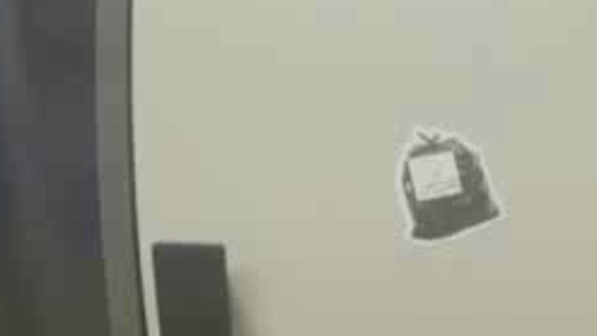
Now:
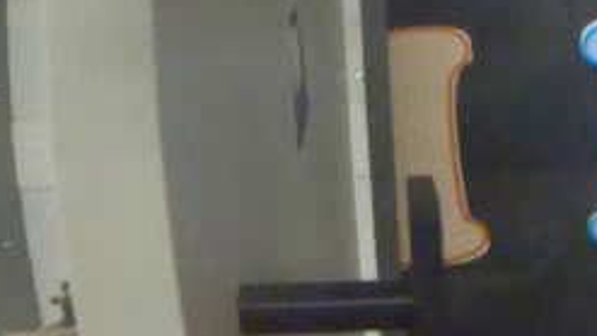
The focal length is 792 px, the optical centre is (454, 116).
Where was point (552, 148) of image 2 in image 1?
out of view
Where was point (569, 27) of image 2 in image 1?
out of view
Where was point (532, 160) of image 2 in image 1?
out of view
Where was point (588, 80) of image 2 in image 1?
out of view
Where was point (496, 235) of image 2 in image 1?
out of view
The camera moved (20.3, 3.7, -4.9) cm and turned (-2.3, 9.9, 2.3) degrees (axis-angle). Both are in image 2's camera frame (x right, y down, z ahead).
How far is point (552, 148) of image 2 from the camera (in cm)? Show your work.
In image 1: out of view, so can't triangulate
Estimated depth ≈ 90.3 cm
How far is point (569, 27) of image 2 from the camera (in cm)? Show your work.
In image 1: out of view, so can't triangulate
Estimated depth ≈ 89.5 cm
